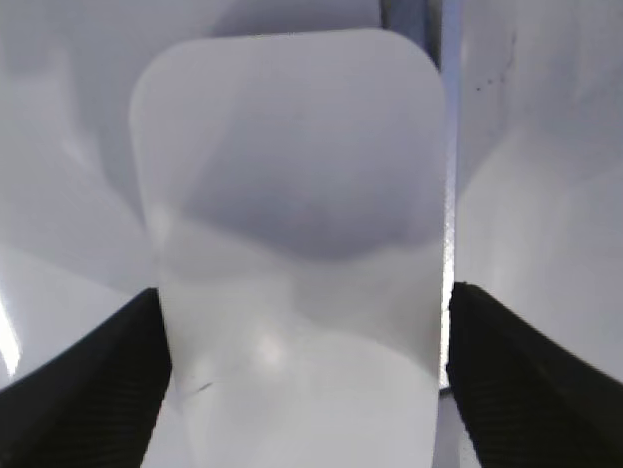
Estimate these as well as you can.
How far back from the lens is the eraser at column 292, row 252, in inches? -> That's 4.3 in.
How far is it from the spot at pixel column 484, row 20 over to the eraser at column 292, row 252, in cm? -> Just about 7.8 cm.
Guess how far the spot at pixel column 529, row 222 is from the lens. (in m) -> The camera is 0.152 m from the spot at pixel column 529, row 222.
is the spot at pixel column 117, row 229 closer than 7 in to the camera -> Yes.
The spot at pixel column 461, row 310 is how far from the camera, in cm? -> About 11.0 cm from the camera.
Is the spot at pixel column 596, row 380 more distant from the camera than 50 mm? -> Yes.
